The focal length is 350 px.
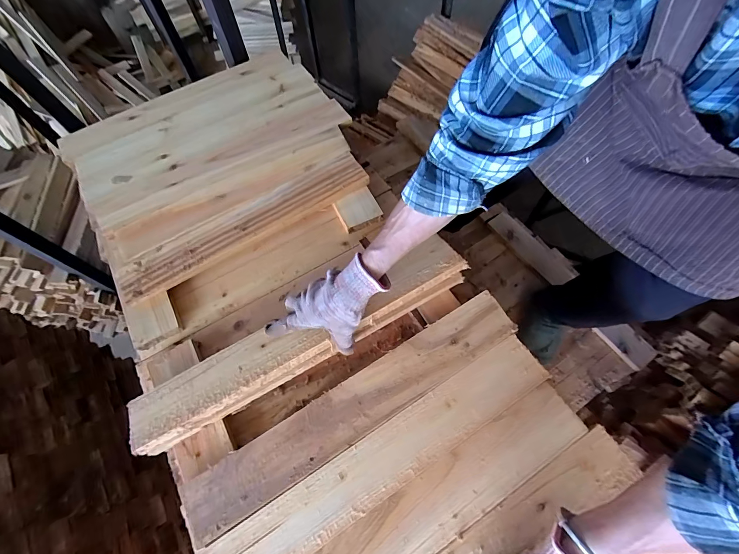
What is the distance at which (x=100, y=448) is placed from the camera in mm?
875

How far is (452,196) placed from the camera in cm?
36.8

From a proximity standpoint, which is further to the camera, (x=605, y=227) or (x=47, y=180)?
(x=47, y=180)

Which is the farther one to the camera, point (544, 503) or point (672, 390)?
point (672, 390)

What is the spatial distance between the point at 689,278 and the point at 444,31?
2383 mm

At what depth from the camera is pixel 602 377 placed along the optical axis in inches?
35.08

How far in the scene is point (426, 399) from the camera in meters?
0.463

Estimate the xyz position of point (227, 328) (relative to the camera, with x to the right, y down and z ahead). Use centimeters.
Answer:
(-23.1, 8.3, 56.2)

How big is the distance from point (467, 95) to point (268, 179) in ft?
1.430

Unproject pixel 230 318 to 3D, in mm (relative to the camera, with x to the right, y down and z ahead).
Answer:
(-229, 69, 569)

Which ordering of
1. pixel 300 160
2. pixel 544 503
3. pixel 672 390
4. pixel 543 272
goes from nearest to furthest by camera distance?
pixel 544 503, pixel 300 160, pixel 672 390, pixel 543 272

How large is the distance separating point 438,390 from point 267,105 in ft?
2.157

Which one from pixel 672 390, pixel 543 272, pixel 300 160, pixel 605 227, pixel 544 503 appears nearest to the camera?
pixel 544 503

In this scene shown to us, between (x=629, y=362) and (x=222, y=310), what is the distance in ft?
3.224

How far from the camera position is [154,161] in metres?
0.679

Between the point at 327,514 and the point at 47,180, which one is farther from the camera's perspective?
the point at 47,180

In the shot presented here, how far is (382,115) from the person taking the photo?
2.429 meters

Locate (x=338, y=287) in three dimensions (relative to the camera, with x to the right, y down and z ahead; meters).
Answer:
(-0.038, 0.013, 0.435)

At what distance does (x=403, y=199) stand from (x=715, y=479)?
0.349 metres

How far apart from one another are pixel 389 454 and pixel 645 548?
0.253m

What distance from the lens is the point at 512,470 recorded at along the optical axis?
424 mm

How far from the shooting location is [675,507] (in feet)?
0.881

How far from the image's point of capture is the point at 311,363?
0.495 meters
